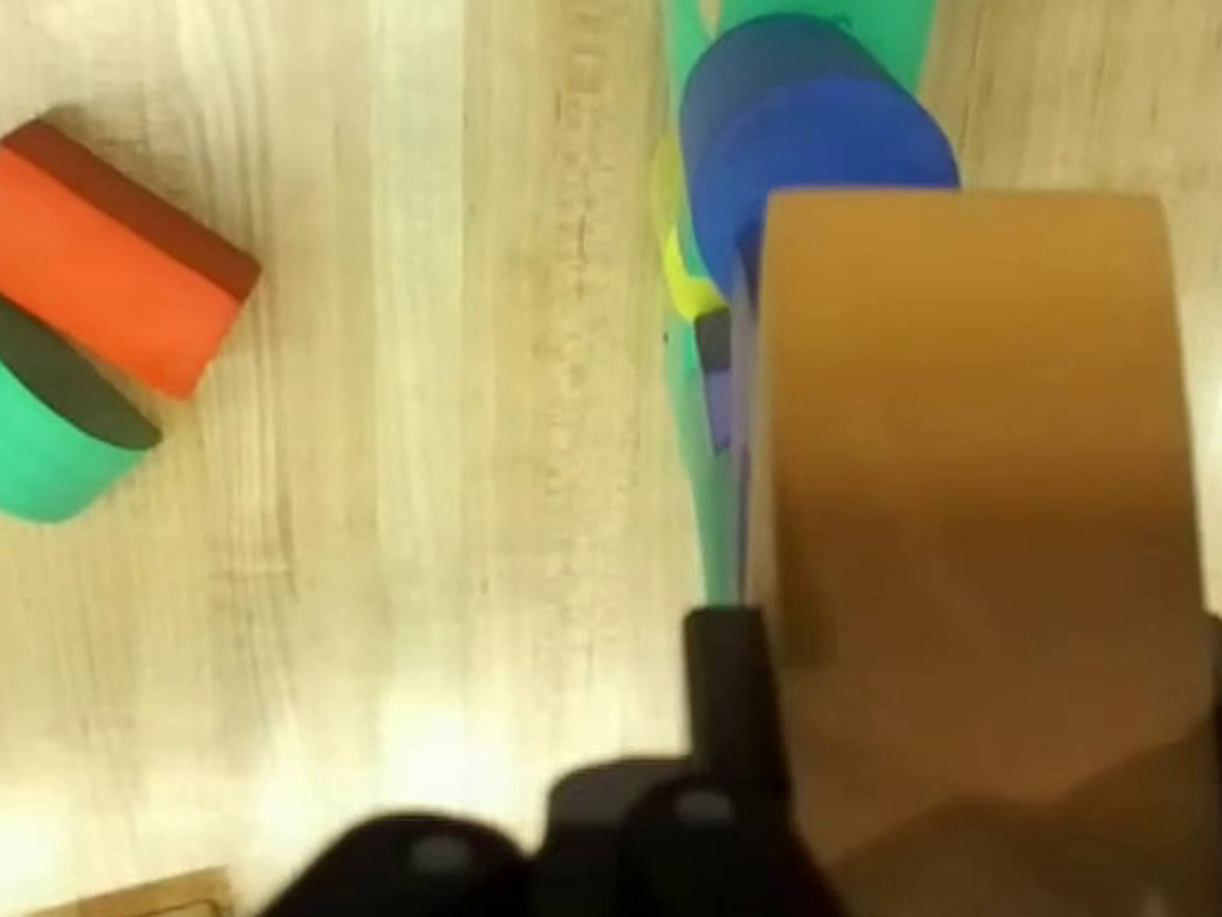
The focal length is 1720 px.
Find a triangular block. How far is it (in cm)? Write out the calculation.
Location: (993, 559)
Opposite edges: (760, 625), (1207, 607)
Size in the image = sqrt((1207 - 760)**2 + (625 - 607)**2) = 447 px
True size ~ 4.0 cm
Depth = focal length * true size / size in the image = 1720 * 4.0 / 447 = 15.4 cm
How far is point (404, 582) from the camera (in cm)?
55.3
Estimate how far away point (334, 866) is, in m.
0.116
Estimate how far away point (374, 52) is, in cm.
48.1
